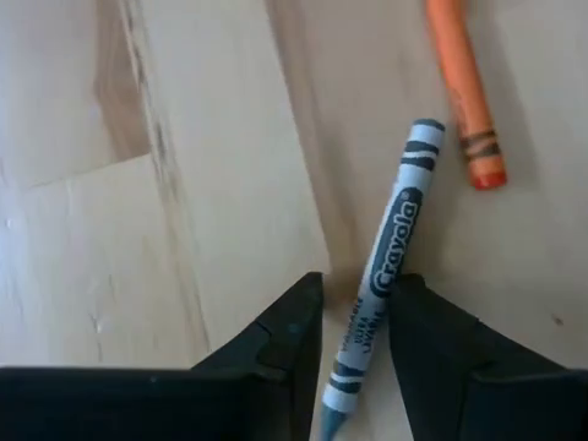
Input: Give me the range from the camera to the grey crayon at (382,251). Round it. Say it as you would aloud.
Output: Eight centimetres
Input: Kindly provide the distance between the grey crayon at (382,251) and the orange crayon at (462,92). Round it. Say it as you would aloud.
Output: Four centimetres
Input: Give the depth of the surface at (113,130) relative to the camera. Round it. Say it as you would aloud.
Output: Eleven centimetres
Input: Quick check: how far is the surface at (430,359) from the surface at (113,130)? Round it. Say it as you would aloud.
Output: Nine centimetres
